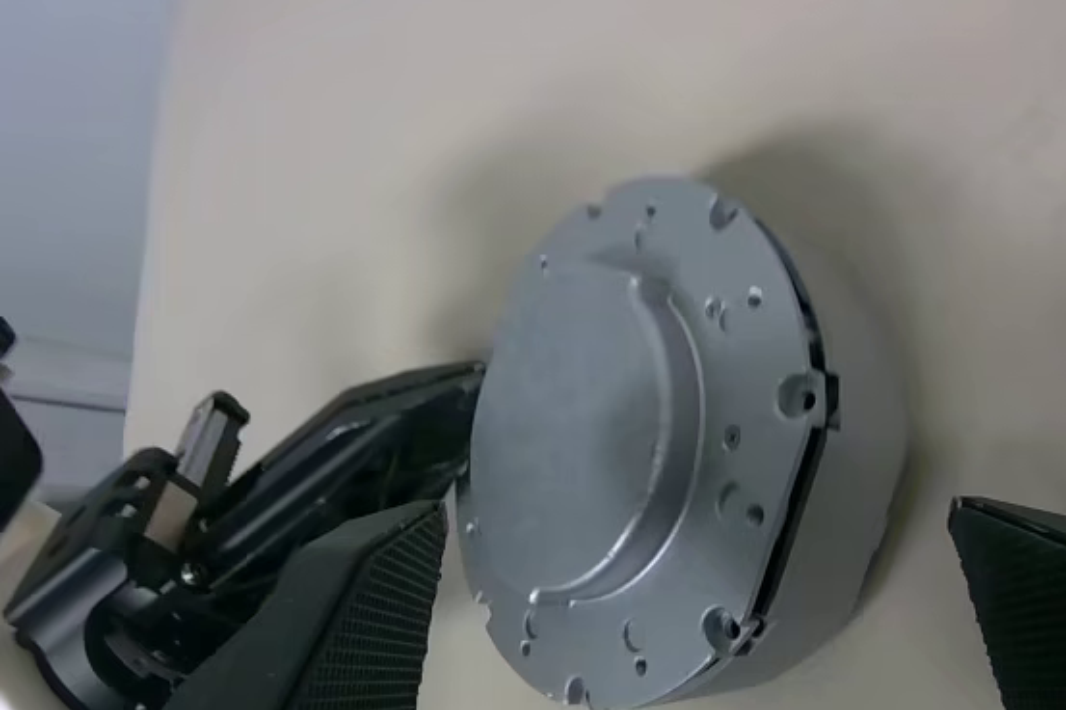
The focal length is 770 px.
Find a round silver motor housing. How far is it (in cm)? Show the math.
Pixel: (691, 429)
Opposite edges: (614, 709), (751, 215)
Span in pixels = √((751 − 614)² + (709 − 215)²) = 513 px
Real span ≈ 7.7 cm
Depth = focal length × real span ÷ span in pixels = 770 × 7.7 ÷ 513 = 11.6 cm
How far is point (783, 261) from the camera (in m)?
0.105
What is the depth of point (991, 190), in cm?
12.1
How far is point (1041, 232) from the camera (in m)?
0.115
